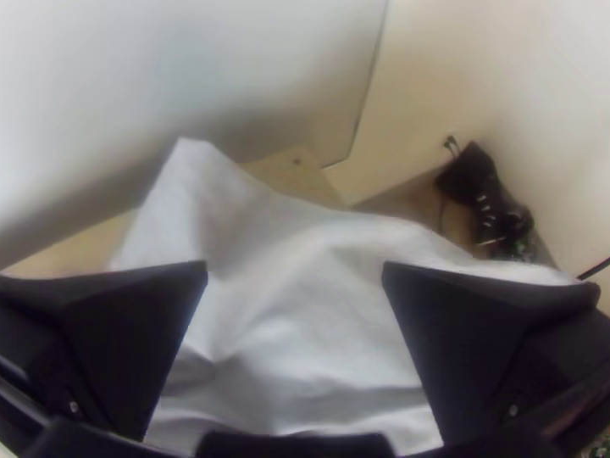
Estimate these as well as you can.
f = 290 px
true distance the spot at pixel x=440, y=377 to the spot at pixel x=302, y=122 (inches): 23.6
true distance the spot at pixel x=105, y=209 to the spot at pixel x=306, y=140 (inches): 19.0
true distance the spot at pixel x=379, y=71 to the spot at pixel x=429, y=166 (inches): 32.1
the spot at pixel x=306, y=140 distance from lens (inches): 26.4
